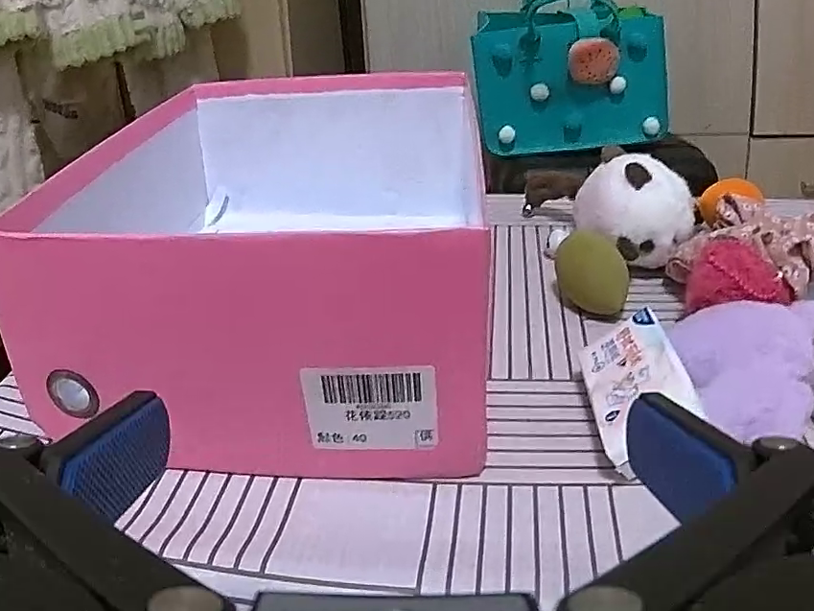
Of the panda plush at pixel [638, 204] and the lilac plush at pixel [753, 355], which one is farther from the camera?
panda plush
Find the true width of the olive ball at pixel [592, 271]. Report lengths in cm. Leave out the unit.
4.5
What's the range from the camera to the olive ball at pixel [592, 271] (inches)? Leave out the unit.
15.2
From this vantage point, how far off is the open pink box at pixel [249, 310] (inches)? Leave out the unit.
9.8
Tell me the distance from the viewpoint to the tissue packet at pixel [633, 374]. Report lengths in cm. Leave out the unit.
28.8
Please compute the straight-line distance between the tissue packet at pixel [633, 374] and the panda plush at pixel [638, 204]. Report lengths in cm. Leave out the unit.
15.0
